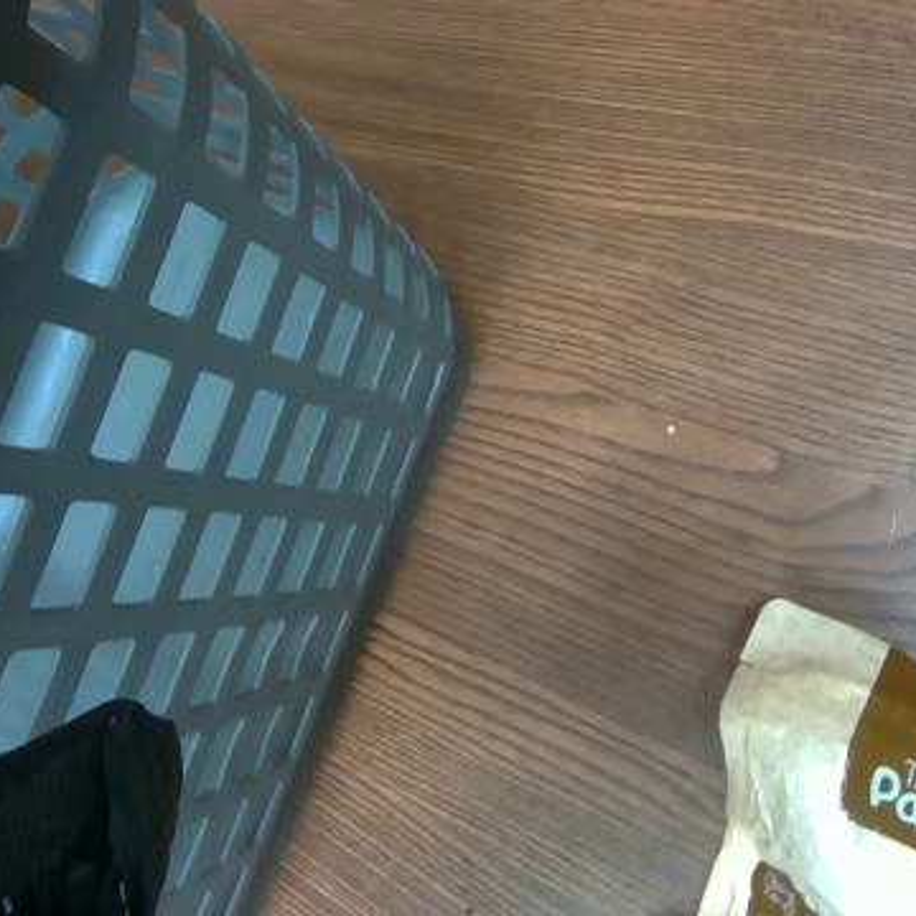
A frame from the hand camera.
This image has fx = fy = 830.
I want to know the distance between the gripper fingertips and the brown snack bag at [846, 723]. No need to be exact.
196 millimeters
Must the end effector translate rightward to align with the grey basket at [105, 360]? Yes or no?
no
How much more forward travel do the fingers need to be level with the grey basket? No need to be exact.
98 millimeters
To aim straight at the grey basket, how far up or down in the gripper frame should the gripper travel? No need to be exact.
up by 13 millimeters
